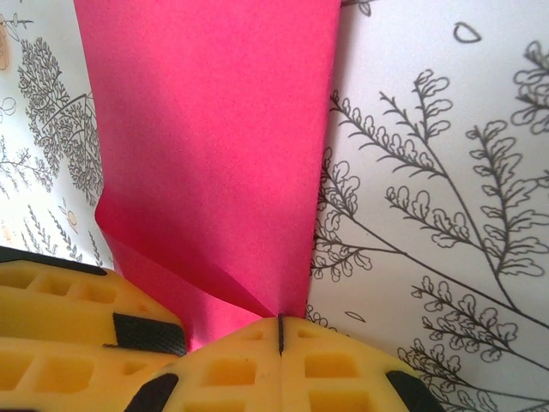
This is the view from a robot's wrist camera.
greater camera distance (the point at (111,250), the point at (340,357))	The point at (111,250).
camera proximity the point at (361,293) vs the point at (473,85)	The point at (473,85).
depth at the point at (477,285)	61 mm.
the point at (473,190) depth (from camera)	57 mm.
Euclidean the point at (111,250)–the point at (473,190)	133 mm.
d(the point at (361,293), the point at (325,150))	33 mm.
